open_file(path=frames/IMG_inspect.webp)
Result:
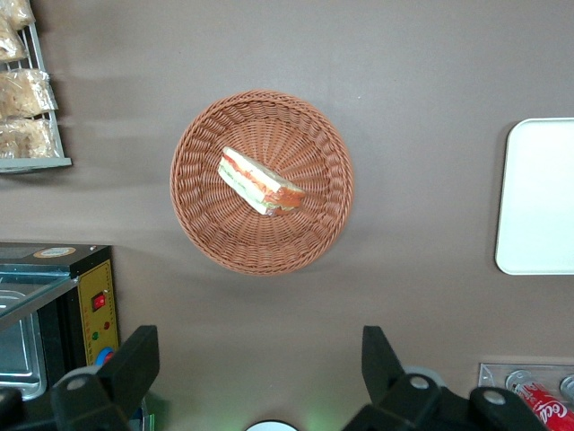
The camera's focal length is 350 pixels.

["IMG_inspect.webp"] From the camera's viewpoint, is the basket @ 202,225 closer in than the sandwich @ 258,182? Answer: nope
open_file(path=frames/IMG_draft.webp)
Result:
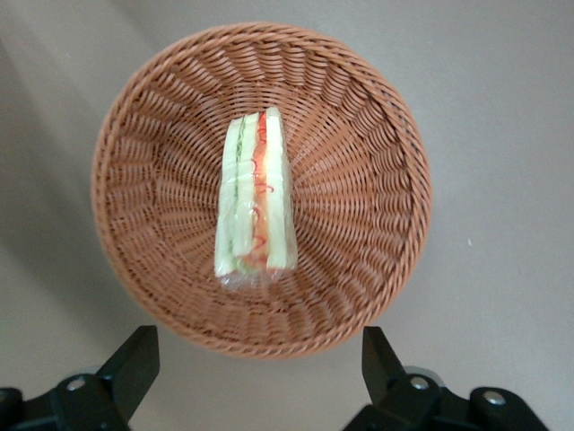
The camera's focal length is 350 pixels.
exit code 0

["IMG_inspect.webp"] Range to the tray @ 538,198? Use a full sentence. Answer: From the lens, the tray @ 538,198 is about 58.6 centimeters away.
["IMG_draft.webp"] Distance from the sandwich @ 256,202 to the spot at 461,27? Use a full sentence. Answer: The direct distance between the spot at 461,27 and the sandwich @ 256,202 works out to 24.0 centimeters.
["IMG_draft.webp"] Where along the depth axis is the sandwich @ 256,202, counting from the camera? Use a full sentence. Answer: The range from the camera to the sandwich @ 256,202 is 25.4 centimeters.
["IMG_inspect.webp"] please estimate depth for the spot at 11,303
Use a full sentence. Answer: Looking through the camera, the spot at 11,303 is about 44.1 centimeters away.
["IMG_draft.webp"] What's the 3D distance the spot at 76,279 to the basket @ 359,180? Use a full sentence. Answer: The vector from the spot at 76,279 to the basket @ 359,180 has a length of 32.4 centimeters.
